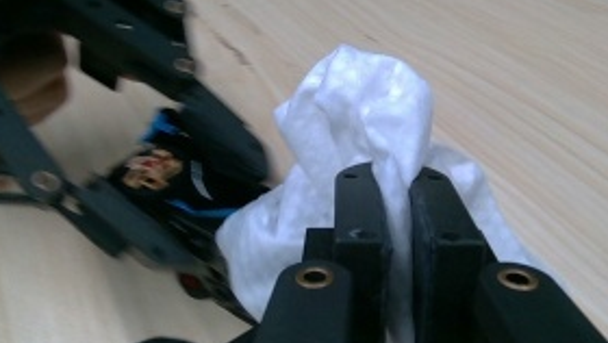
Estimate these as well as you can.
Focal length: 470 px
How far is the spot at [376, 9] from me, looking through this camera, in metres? The depth is 0.343 m.
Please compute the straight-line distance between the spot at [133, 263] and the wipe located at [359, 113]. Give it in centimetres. That's roughly 13.9 cm.
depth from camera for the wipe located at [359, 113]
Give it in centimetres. Close to 11.0 cm.
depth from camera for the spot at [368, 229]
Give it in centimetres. Around 7.6 cm.
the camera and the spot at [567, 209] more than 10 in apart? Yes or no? no
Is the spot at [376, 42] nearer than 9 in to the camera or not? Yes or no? no
